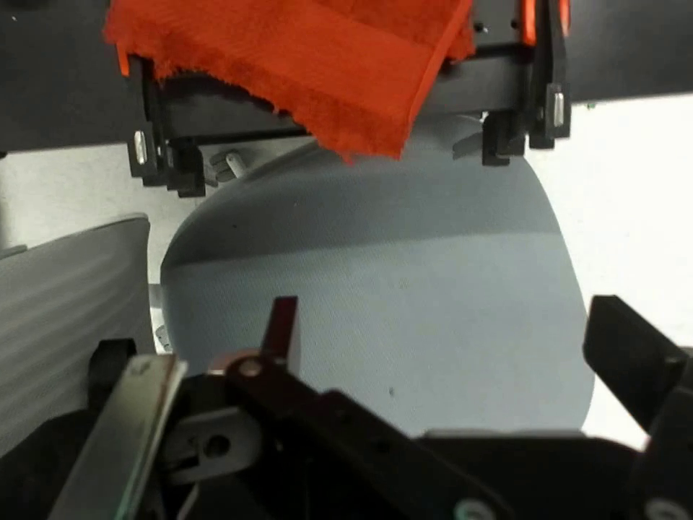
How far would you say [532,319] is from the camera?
61.9 cm

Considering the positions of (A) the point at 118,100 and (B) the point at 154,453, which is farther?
(A) the point at 118,100

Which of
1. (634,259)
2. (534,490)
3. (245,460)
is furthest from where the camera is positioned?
(634,259)

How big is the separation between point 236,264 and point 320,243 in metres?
0.102

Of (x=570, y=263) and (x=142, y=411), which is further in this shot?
(x=570, y=263)

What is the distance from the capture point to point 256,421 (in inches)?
4.16

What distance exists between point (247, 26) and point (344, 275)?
329 millimetres

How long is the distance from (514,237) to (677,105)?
754mm

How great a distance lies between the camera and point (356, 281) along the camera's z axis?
2.019 feet

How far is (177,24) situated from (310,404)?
304 mm

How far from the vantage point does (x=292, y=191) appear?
0.607 m

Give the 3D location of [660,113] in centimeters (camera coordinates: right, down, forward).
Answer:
(65.5, -30.7, 109.9)

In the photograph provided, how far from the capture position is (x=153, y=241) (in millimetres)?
1101

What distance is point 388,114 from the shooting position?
0.361 meters

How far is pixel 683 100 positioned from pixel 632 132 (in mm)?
124

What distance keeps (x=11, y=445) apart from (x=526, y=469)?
36.7cm

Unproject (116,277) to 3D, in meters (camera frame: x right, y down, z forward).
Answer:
(-0.189, 0.015, 0.437)

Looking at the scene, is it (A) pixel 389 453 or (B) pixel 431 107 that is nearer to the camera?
(A) pixel 389 453

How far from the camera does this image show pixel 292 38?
0.345 meters

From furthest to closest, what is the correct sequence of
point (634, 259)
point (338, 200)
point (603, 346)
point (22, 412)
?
point (634, 259)
point (338, 200)
point (22, 412)
point (603, 346)

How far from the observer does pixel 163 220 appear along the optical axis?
3.613ft

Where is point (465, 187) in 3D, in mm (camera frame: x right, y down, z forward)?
(138, -84, 609)

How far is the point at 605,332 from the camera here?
148 millimetres
